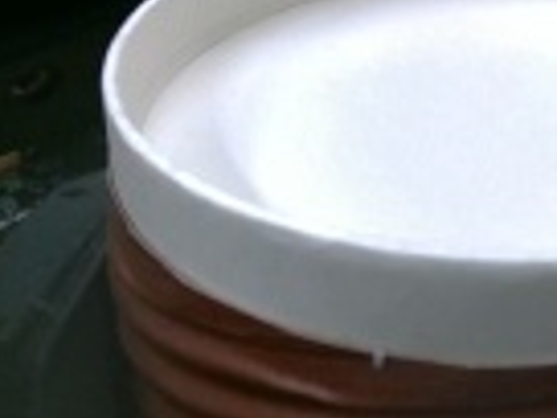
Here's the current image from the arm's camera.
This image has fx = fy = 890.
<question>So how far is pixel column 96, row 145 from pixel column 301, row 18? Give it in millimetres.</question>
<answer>about 81 mm</answer>
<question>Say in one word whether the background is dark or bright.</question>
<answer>Dark</answer>
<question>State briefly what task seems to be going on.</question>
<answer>Unclear; perhaps approaching a lidded container</answer>
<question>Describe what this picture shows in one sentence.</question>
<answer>A close-up of a round container with a smooth white lid and ridged reddish-brown sides, against a dark, blurry background.</answer>
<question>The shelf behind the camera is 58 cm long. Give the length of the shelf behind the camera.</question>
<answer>58 cm</answer>
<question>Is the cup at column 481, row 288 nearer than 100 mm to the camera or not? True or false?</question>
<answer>true</answer>
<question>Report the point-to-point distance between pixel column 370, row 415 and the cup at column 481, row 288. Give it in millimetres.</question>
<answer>about 12 mm</answer>
